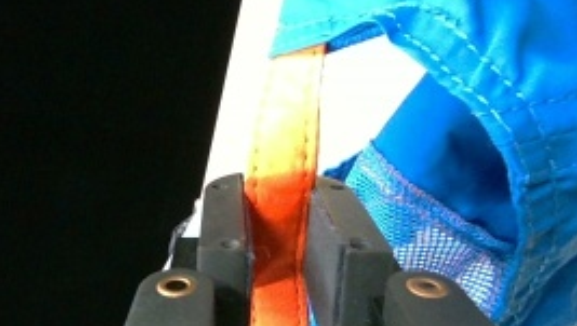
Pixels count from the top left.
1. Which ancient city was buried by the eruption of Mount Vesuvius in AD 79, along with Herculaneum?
Pompeii
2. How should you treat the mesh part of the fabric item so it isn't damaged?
Move slowly near it and avoid snagging the mesh on your jaws.
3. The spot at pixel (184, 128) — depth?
131.3 cm
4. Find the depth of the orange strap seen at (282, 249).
11.2 cm
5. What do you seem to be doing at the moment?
You seem to be grasping an orange strap next to a blue fabric item.
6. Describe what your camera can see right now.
Your dark gripper jaws are on either side of an orange strap with stitched edges. To the right is a bright blue fabric item with stitching and a mesh section, lying against a white surface. The area on the left is almost completely black.
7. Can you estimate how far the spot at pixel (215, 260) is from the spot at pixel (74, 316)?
145.6 cm
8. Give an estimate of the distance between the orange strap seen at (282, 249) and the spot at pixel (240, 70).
49.7 cm
